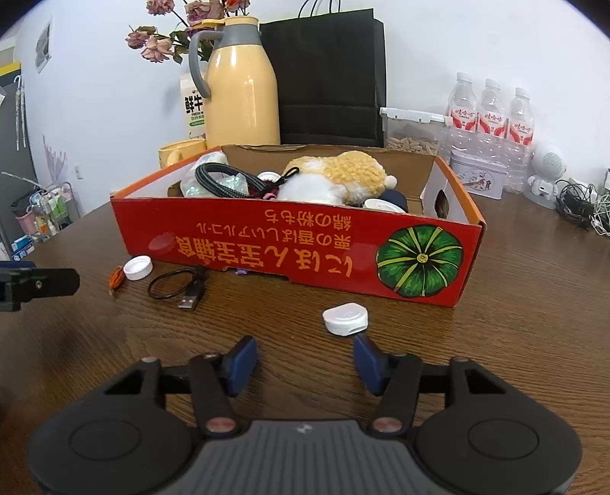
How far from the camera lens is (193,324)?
19.0 cm

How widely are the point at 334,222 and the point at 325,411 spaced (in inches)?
4.49

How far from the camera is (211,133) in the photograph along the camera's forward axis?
0.437m

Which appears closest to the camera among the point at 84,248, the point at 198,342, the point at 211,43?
the point at 198,342

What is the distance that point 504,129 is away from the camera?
395mm

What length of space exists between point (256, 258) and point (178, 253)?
8.2cm

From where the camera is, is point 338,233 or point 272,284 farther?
point 272,284

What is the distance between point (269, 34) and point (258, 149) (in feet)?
1.023

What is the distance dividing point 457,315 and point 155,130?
103.9 cm

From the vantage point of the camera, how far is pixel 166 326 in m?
0.188

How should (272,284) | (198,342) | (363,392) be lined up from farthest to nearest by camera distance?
(272,284)
(198,342)
(363,392)

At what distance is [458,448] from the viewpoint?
44 mm

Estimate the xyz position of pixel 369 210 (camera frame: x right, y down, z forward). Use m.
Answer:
(0.039, -0.040, 0.169)

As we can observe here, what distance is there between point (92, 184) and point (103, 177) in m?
0.170

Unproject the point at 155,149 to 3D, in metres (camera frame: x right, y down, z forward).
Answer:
(-0.543, -0.454, 0.849)

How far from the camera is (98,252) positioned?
11.39 inches

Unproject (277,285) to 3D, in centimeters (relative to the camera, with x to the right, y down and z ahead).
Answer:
(-2.2, 0.9, 22.4)

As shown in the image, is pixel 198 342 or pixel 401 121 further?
pixel 401 121

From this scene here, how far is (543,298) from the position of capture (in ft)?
0.644

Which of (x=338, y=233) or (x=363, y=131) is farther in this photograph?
(x=363, y=131)

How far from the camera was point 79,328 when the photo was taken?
182mm

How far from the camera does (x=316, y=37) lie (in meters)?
0.397

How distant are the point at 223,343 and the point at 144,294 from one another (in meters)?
0.101
